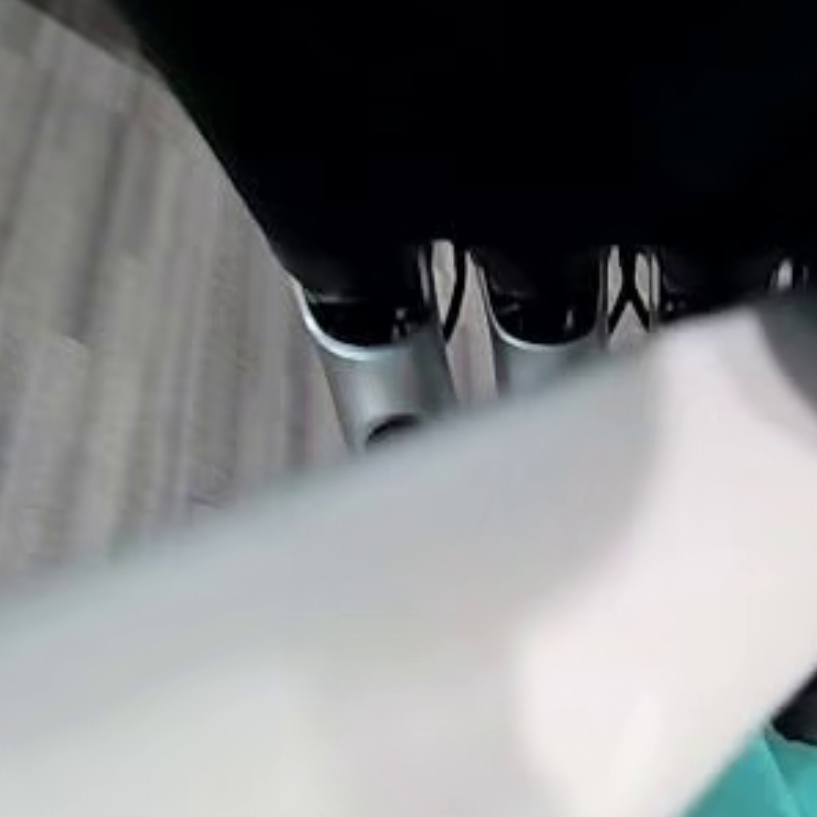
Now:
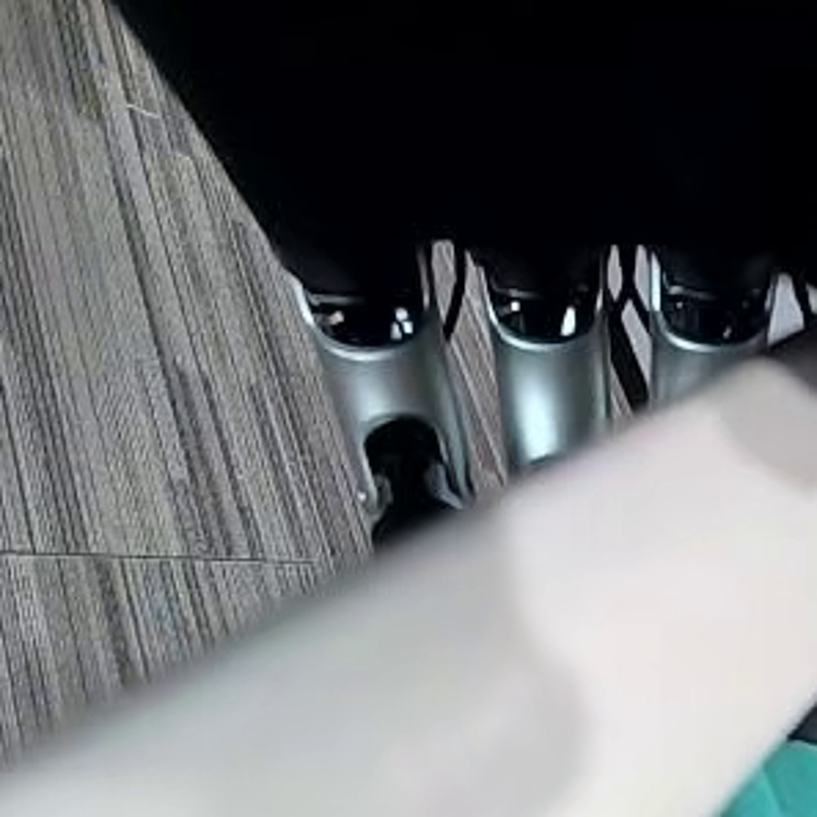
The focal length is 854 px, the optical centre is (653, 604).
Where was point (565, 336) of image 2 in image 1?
on the gripper
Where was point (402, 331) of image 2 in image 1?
on the gripper
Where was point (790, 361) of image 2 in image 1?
on the gripper
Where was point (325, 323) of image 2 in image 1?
on the gripper
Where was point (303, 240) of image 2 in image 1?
on the gripper
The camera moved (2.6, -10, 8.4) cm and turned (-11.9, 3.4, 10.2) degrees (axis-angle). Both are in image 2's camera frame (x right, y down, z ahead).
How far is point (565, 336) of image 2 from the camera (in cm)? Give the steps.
Match in image 1: it moves with the camera, so can't triangulate
Depth by eye ≈ 11.1 cm
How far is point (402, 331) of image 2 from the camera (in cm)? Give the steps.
Match in image 1: it moves with the camera, so can't triangulate
Depth by eye ≈ 10.8 cm
